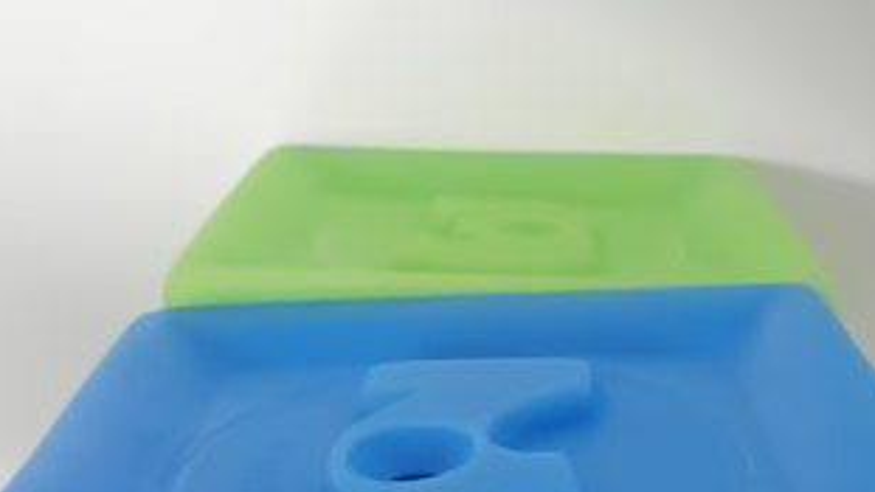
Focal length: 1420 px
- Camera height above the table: 6.4 inches
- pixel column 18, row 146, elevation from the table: 0.0 inches
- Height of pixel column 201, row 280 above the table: 1.9 inches
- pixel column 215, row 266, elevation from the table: 1.8 inches
